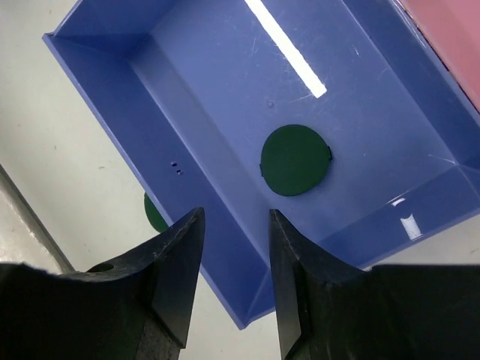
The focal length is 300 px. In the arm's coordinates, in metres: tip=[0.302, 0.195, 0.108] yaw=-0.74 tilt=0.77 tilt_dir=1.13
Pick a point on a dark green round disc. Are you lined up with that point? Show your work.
Dark green round disc: at (295, 153)
Where the gripper would land if lowered straight down: (268, 188)
Gap right in the image ≈ 0.020 m
Gap up in the image ≈ 0.027 m
Image right, in the arm's axes = (cos(yaw), sin(yaw)) = (cos(-0.74), sin(-0.74)) = (0.738, -0.674)
Image up, in the arm's axes = (-sin(yaw), cos(yaw)) = (0.674, 0.738)
Move = gap right * image right + gap up * image up = 0.020 * (0.738, -0.674) + 0.027 * (0.674, 0.738) = (0.033, 0.006) m
Target = tip + move = (0.302, 0.195) + (0.033, 0.006) = (0.335, 0.201) m
Length of the move = sqrt(0.033^2 + 0.006^2) = 0.034 m
Lined up (within 0.02 m)? 0.034 >= 0.02, so no
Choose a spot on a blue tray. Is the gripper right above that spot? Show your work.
Blue tray: at (189, 82)
Where the gripper would land if lowered straight down: (268, 188)
Gap right in the image ≈ -0.067 m
Gap up in the image ≈ 0.082 m
Image right, in the arm's axes = (cos(yaw), sin(yaw)) = (cos(-0.74), sin(-0.74)) = (0.738, -0.674)
Image up, in the arm's axes = (-sin(yaw), cos(yaw)) = (0.674, 0.738)
Move = gap right * image right + gap up * image up = -0.067 * (0.738, -0.674) + 0.082 * (0.674, 0.738) = (0.006, 0.106) m
Target = tip + move = (0.302, 0.195) + (0.006, 0.106) = (0.308, 0.301) m
Length of the move = sqrt(0.006^2 + 0.106^2) = 0.106 m
Lined up (within 0.02 m)? 0.106 >= 0.02, so no
